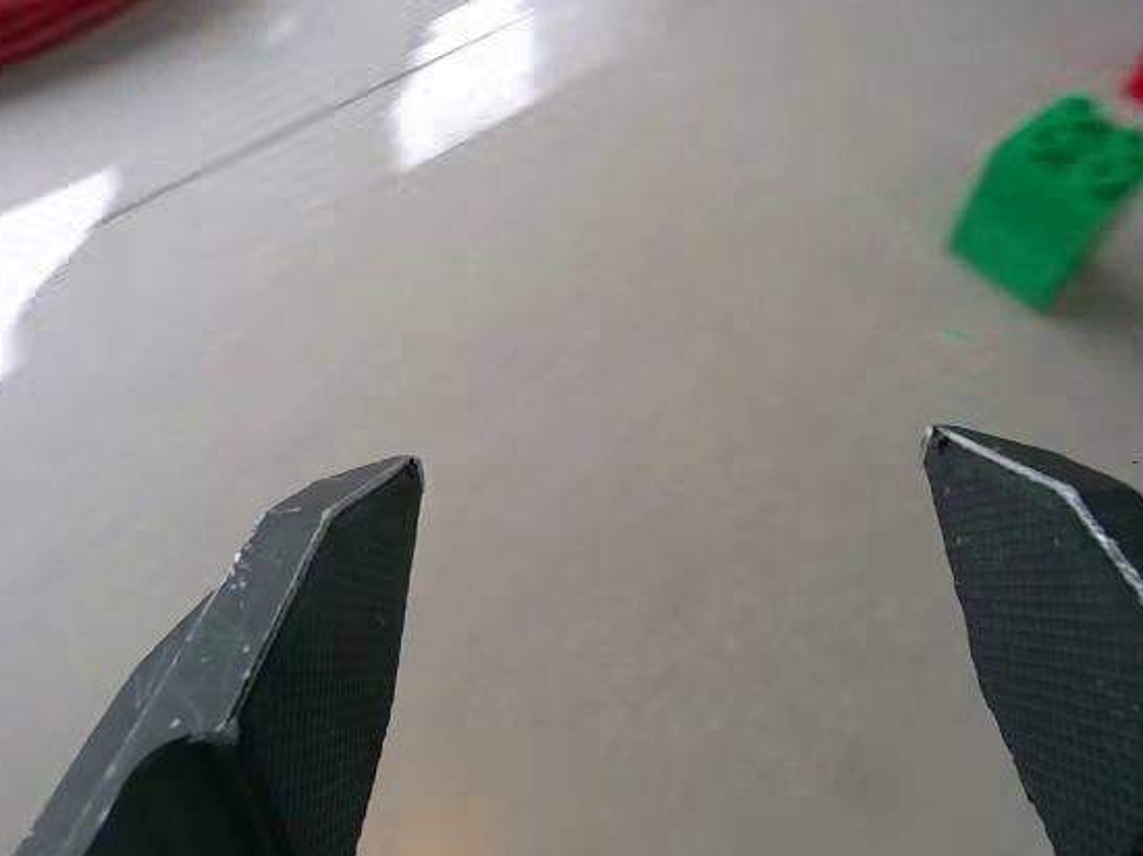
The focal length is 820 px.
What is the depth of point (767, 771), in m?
0.151
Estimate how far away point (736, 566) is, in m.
0.175
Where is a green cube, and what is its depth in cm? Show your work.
Position in the image: (1046, 192)
Opposite edges: (992, 150), (1102, 235)
Size in the image = √((1102 - 992)² + (235 - 150)²) = 139 px
True size ≈ 3.3 cm
Distance from the camera = focal length · true size / size in the image = 820 · 3.3 / 139 = 19.5 cm
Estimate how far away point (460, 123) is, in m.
0.257
